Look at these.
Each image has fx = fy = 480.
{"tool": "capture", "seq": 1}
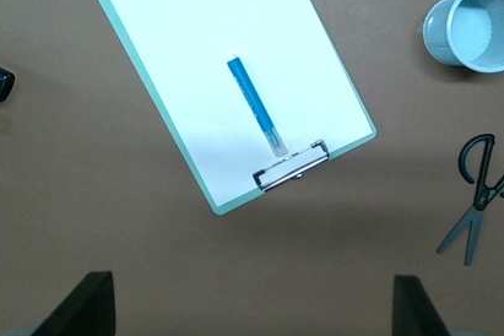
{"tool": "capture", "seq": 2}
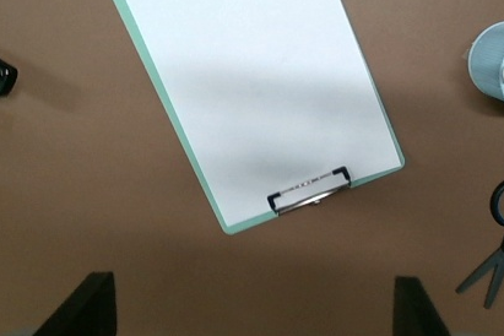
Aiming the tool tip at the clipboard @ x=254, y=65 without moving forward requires 2 centimeters to the left and 7 centimeters up.
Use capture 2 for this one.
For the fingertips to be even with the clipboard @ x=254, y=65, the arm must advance 36 centimeters.
